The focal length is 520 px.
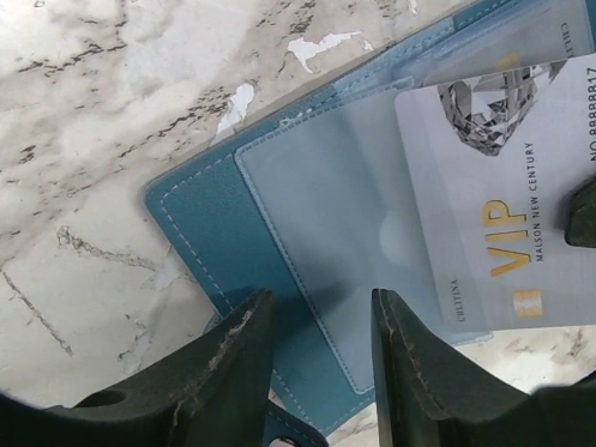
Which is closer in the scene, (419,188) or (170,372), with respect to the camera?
(170,372)

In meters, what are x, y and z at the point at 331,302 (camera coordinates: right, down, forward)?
(0.011, 0.025, 0.161)

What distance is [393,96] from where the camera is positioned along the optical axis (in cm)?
14.7

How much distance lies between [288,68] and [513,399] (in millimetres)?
102

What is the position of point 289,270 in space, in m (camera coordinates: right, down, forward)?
(-0.002, 0.014, 0.153)

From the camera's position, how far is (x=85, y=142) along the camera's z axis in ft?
0.428

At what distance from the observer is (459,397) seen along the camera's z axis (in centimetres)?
7.1

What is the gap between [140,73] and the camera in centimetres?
13.0

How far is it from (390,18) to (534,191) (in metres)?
0.063

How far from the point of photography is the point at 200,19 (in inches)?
5.13

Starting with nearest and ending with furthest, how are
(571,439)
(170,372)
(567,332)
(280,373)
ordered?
(571,439), (170,372), (280,373), (567,332)

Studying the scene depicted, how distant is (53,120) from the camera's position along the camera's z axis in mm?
127

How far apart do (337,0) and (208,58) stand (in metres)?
0.038

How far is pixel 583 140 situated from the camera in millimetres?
127

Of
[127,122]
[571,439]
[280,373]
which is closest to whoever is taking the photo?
[571,439]

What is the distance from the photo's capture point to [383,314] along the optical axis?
4.66 inches

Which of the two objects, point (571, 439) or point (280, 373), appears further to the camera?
point (280, 373)

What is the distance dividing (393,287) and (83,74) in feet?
0.345

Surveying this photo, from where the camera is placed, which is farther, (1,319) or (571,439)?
(1,319)

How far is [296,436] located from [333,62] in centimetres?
11.2

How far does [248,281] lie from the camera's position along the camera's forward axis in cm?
15.1

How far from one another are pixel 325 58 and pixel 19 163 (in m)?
0.080

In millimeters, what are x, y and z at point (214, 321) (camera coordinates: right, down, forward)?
(-24, 29, 155)
